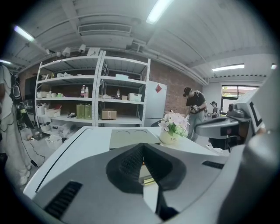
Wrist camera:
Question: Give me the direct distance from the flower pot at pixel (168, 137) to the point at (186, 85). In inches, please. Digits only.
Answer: 123.4

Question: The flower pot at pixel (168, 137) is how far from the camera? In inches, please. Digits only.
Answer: 14.2

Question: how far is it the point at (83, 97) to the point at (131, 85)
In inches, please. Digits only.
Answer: 42.5

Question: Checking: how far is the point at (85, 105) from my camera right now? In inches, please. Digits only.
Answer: 40.4

